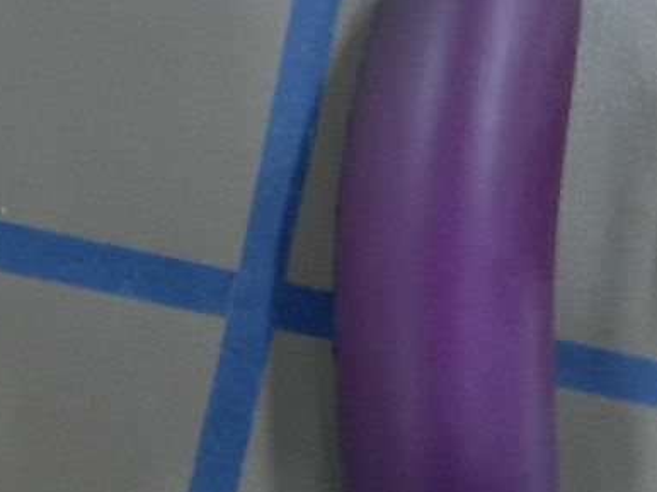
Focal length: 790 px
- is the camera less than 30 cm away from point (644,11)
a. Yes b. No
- a
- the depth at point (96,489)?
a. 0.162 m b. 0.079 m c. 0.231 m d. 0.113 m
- a
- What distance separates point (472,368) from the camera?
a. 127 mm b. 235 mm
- a
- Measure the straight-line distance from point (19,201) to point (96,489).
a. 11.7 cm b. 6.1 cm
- b
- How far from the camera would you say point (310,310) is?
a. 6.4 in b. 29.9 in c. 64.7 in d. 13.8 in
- a
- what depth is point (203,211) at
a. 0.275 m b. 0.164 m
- b
